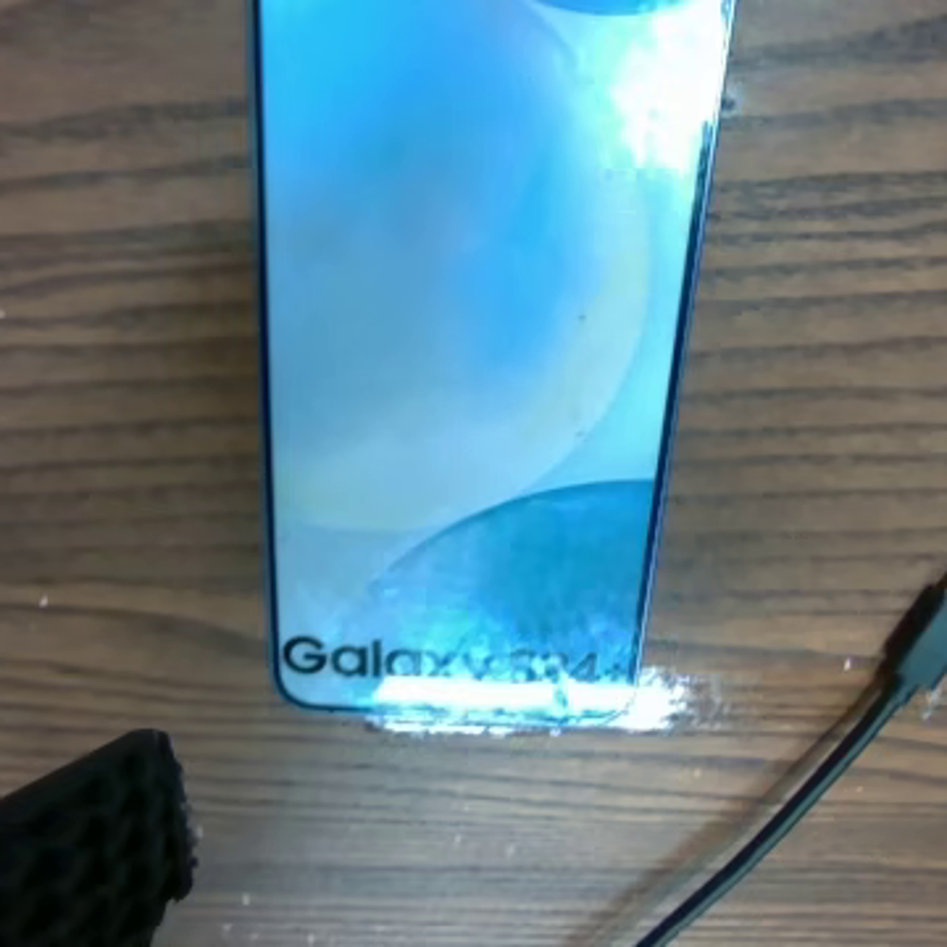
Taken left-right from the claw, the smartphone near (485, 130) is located 1.7 centimeters left.
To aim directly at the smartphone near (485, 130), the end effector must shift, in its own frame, up.
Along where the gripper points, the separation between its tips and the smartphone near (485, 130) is 7.8 centimeters.
